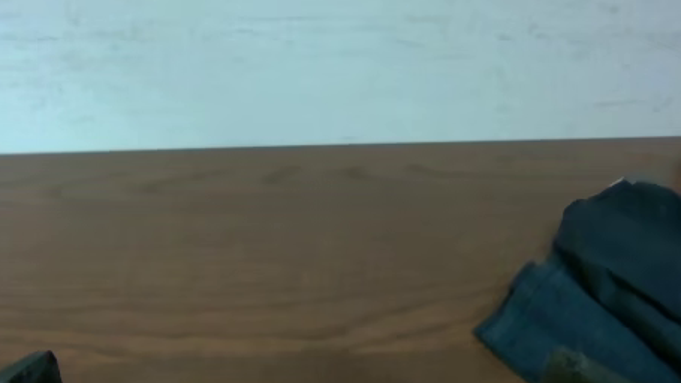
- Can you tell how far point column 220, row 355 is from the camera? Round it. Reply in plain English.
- The depth is 12 in.
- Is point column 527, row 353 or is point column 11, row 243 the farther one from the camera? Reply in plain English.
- Point column 11, row 243, by depth.
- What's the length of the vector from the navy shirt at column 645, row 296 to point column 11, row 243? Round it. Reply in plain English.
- It comes to 19 in.
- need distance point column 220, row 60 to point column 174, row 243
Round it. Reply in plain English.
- My estimate is 9 in.
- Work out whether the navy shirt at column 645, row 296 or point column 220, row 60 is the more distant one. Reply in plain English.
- My answer is point column 220, row 60.
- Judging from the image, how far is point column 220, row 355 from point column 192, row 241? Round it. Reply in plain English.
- It's about 5 in.
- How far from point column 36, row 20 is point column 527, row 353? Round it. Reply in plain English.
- It's about 22 in.
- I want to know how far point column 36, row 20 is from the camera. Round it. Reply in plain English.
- The camera is 20 in from point column 36, row 20.
